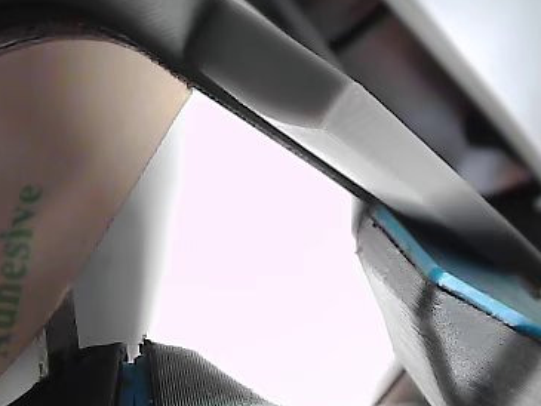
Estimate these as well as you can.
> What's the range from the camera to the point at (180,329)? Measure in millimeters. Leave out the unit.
144
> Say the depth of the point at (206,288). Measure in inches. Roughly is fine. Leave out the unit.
6
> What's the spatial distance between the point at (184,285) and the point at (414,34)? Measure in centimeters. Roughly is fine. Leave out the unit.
22
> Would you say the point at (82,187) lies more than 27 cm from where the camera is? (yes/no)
no
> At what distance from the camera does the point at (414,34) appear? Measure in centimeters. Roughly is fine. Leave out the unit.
34
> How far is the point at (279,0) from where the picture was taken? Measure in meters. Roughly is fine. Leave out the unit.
0.28
